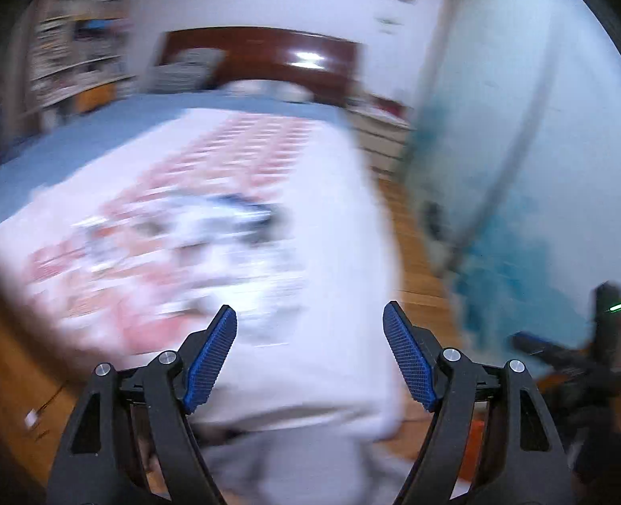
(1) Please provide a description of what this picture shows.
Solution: The picture shows a blurred view of a bedroom with a bed and various items lying on it, seen past black gripper fingers with blue pads.
(2) If you stretched a string from the dark red headboard seen at (269, 55) straight to the bed seen at (337, 239), how long would it be? Measure in inches.
Solution: about 76.3 inches
(3) Tell me the distance from the viewpoint to the bed seen at (337, 239). Measure in inches.
Solution: about 16.4 inches
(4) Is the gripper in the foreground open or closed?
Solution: The gripper is open.
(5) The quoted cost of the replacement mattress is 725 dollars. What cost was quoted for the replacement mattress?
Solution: 725 dollars
(6) For this image, determine the depth of the dark red headboard seen at (269, 55). Measure in inches.
Solution: about 58.8 inches
